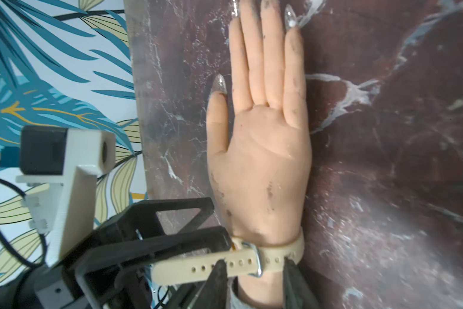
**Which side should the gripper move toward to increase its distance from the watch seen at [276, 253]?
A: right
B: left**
B: left

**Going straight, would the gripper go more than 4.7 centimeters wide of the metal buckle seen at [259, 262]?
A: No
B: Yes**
A: No

